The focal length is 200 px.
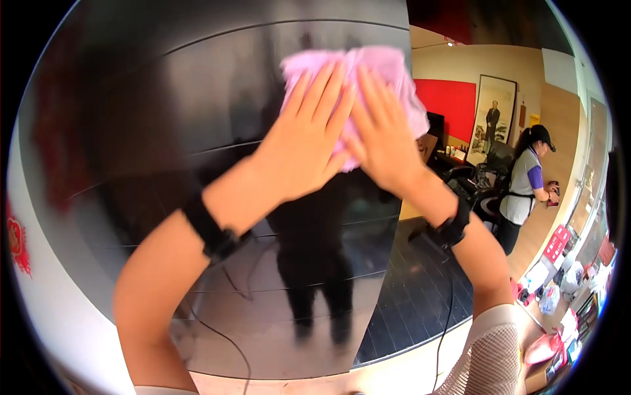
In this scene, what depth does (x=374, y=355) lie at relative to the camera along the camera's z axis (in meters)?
1.069

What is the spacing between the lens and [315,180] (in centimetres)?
21.9

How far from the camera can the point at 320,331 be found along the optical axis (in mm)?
1084

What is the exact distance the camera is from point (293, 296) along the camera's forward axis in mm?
928

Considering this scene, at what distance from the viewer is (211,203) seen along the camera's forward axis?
152 millimetres

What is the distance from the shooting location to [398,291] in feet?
5.068

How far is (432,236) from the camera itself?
24.5 cm

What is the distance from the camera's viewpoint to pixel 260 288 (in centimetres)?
86.1

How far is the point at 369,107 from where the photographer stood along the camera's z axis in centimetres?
21.4

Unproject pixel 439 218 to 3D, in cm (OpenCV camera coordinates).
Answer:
(15.7, 2.6, 21.9)

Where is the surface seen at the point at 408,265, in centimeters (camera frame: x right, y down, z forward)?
(92.8, 67.2, 176.1)
